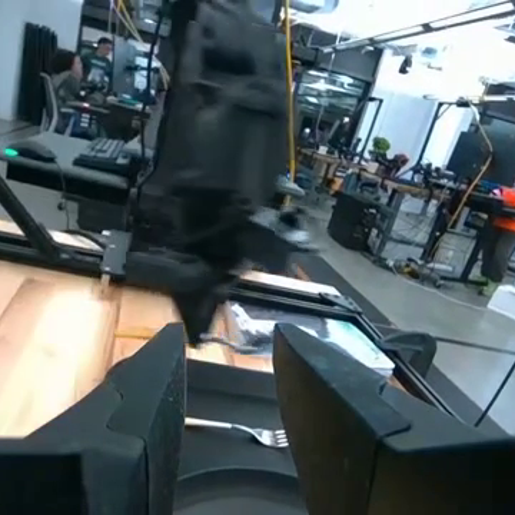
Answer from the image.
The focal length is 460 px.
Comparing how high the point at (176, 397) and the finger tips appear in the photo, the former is lower.
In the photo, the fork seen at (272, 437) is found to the right of the gripper.
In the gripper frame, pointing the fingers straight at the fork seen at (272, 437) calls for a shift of 0.072 meters right and 0.278 meters down.
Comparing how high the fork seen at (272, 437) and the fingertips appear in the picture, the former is lower.
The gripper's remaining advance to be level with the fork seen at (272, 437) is 0.281 meters.
